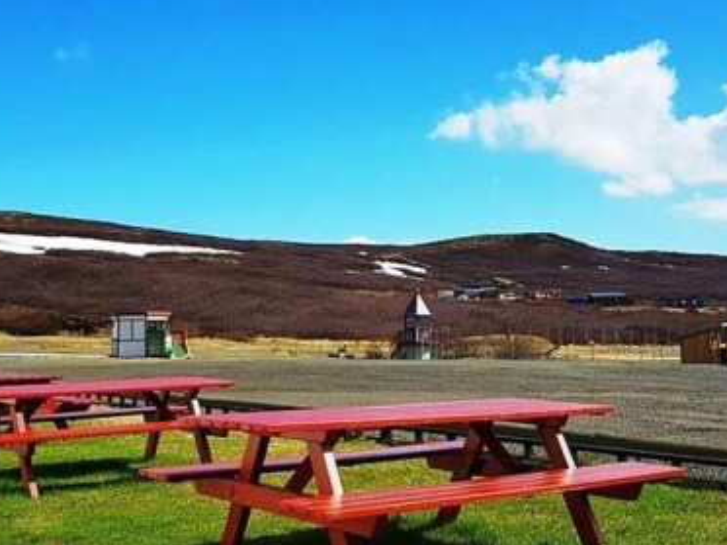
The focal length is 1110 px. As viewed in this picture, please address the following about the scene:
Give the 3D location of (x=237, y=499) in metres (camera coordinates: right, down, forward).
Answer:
(-0.60, 1.09, 5.33)

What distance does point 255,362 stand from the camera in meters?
38.2

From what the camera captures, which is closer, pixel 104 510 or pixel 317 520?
pixel 317 520

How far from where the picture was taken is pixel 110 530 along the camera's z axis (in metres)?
6.54

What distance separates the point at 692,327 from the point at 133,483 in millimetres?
70140

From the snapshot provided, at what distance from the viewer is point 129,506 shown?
7.39 meters

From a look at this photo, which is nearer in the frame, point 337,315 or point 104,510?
point 104,510

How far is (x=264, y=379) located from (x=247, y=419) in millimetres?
20984

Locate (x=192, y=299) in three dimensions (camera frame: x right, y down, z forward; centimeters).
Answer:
(-1072, 172, 6950)

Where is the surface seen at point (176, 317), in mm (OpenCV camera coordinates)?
(-10976, 2647, 65195)

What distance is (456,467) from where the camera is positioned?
6.43m

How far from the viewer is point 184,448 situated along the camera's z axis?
10.7 m

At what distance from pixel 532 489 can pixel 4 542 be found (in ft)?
10.1

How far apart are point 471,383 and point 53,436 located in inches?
677

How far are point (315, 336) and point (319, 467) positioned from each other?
192 ft

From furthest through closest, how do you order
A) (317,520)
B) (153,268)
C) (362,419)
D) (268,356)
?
1. (153,268)
2. (268,356)
3. (362,419)
4. (317,520)

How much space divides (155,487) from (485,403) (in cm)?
312

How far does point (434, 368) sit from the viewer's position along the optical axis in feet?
113

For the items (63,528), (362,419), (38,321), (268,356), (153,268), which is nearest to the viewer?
(362,419)

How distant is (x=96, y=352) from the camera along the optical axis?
47.1m

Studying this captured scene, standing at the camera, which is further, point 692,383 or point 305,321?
point 305,321

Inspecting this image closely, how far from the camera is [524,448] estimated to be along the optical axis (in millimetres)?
10100

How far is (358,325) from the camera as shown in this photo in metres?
66.1
